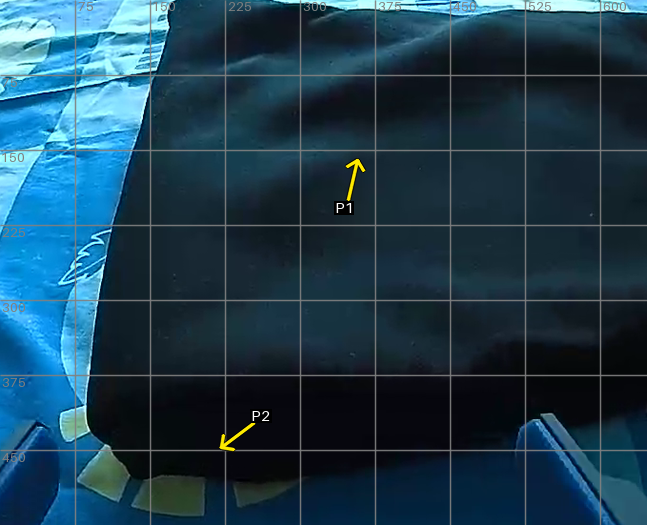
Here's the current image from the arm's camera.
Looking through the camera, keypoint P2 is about 0.163 metres away.
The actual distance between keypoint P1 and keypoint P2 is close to 0.106 metres.
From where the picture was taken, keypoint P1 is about 0.203 metres away.
